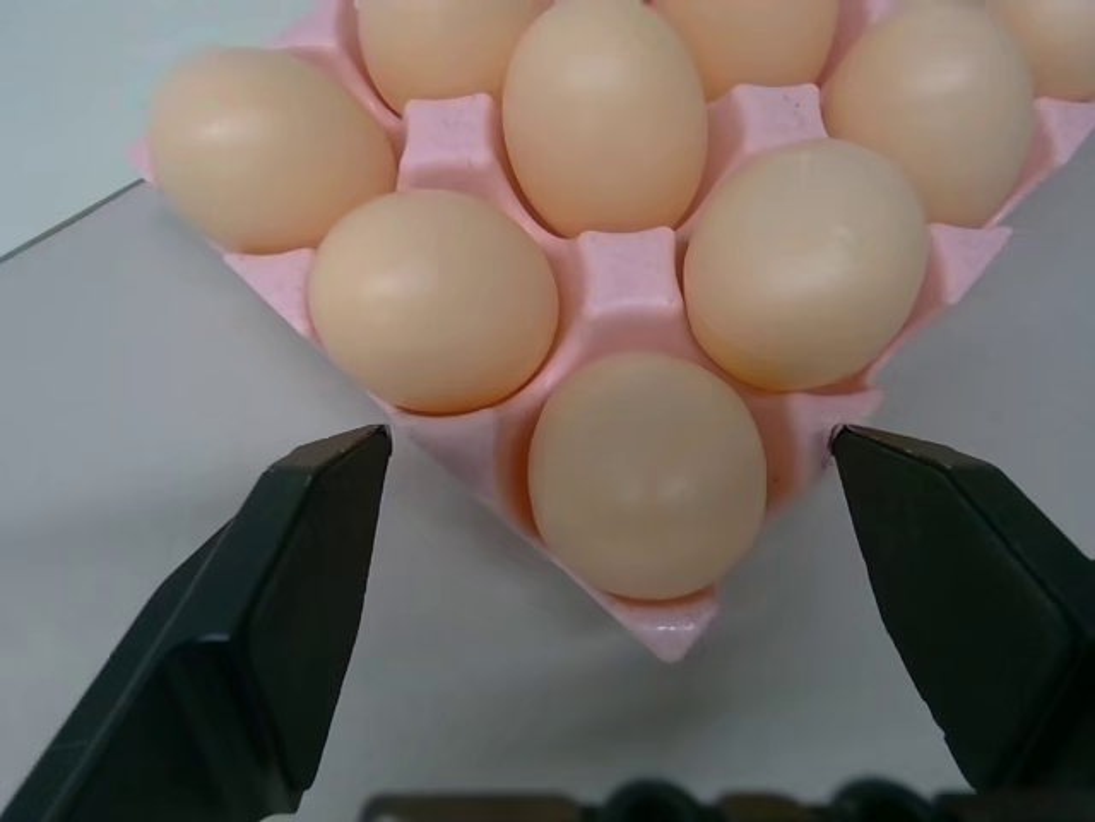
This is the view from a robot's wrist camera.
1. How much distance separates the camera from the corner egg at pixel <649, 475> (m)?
Maybe 0.091 m.
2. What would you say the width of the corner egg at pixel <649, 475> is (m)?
Roughly 0.034 m.
